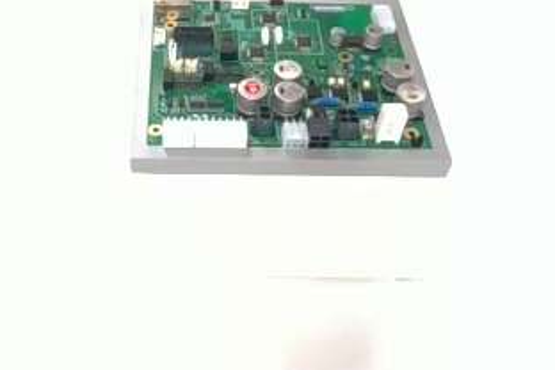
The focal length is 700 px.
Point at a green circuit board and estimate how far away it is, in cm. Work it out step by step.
Position in the image: (196, 59)
Edges: (152, 68), (393, 80)
Apparent size = sqrt((393 - 152)**2 + (80 - 68)**2) = 241 px
Real size ~ 16.1 cm
Depth = focal length * real size / apparent size = 700 * 16.1 / 241 = 46.8 cm
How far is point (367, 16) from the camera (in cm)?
52.1
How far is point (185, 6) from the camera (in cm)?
51.4
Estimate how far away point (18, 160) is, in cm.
59.8
